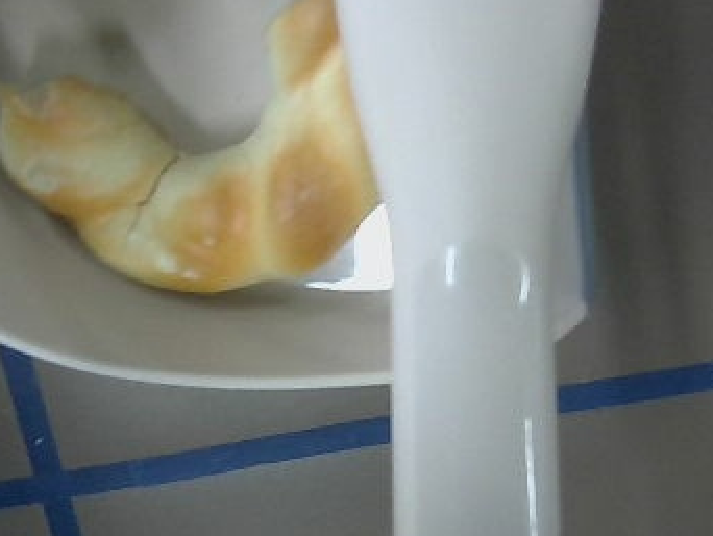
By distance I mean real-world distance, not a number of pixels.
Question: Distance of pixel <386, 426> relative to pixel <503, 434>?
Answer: 18.4 centimeters

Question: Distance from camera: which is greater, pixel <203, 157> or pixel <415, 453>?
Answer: pixel <203, 157>

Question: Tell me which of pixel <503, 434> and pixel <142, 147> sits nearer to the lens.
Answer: pixel <503, 434>

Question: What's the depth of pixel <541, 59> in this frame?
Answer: 13.5 centimeters

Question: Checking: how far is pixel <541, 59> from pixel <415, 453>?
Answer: 5.9 centimeters

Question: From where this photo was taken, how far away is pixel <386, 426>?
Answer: 31.6 centimeters

